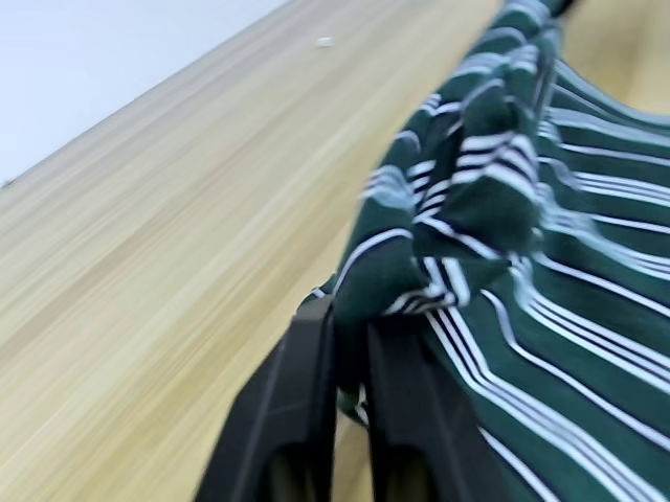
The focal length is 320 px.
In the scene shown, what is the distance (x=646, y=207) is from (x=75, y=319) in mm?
391

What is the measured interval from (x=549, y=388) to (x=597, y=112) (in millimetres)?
220

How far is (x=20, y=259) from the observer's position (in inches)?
13.74

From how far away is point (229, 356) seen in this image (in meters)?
0.190

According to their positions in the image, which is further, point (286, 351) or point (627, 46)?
point (627, 46)

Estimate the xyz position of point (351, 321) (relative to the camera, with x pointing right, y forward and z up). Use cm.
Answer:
(0.3, 7.1, -1.1)

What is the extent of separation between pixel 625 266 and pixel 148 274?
315 millimetres

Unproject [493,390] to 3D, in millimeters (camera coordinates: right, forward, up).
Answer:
(62, 127, -48)

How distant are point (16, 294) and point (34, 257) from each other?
0.056m

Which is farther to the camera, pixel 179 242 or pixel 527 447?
pixel 179 242

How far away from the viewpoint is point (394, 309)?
0.231ft

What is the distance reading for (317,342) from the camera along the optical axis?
65 mm

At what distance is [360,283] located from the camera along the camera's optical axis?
71mm

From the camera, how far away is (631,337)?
0.412ft

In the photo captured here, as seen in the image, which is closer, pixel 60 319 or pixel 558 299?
pixel 558 299

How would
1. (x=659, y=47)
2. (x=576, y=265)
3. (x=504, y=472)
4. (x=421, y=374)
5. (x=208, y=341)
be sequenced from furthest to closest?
(x=659, y=47)
(x=208, y=341)
(x=576, y=265)
(x=504, y=472)
(x=421, y=374)

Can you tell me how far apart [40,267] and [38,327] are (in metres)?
0.102

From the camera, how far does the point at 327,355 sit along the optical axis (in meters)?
0.063

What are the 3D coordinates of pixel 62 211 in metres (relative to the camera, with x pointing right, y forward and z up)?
(-0.349, 0.397, 0.074)

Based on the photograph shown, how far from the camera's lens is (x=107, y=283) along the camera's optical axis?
27.1 centimetres

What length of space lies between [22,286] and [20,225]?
0.537 feet

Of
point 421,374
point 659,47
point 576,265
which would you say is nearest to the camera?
point 421,374

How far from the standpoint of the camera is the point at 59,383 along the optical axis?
0.215m
